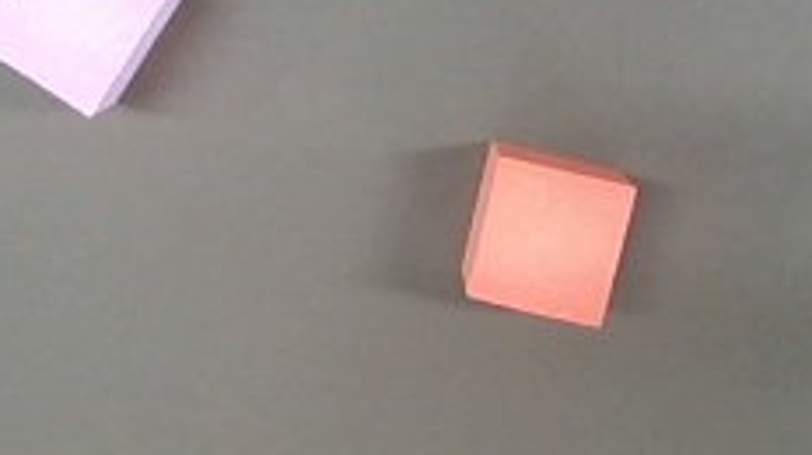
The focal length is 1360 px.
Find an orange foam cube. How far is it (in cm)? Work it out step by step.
Position in the image: (547, 236)
Edge pixels: (528, 309), (565, 159)
Apparent size = √((565 − 528)² + (309 − 159)²) = 154 px
Real size ≈ 6.5 cm
Distance from the camera = focal length × real size / apparent size = 1360 × 6.5 / 154 = 57.4 cm
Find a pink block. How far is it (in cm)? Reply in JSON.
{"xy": [75, 19], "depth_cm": 56.3}
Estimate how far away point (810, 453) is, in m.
0.640
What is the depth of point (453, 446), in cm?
63.8
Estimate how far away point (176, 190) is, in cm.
62.7
